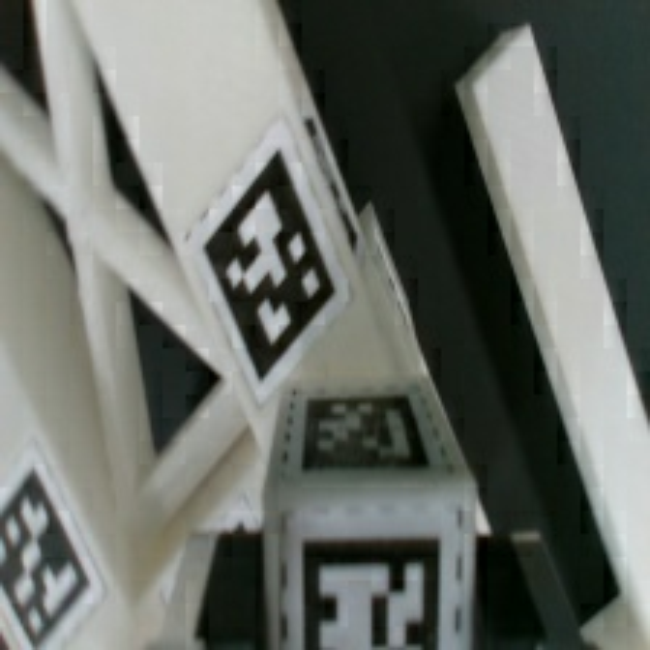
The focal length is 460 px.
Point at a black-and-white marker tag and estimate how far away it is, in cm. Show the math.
Location: (268, 268)
Endpoints: (206, 287), (327, 238)
Apparent span = √((327 − 206)² + (287 − 238)²) = 131 px
Real span ≈ 2.6 cm
Depth = focal length × real span ÷ apparent span = 460 × 2.6 ÷ 131 = 9.1 cm
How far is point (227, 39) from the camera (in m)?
0.088
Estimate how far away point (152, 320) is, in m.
0.203
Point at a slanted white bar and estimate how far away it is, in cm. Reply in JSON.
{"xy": [506, 103], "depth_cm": 15.3}
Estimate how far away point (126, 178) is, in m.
0.193
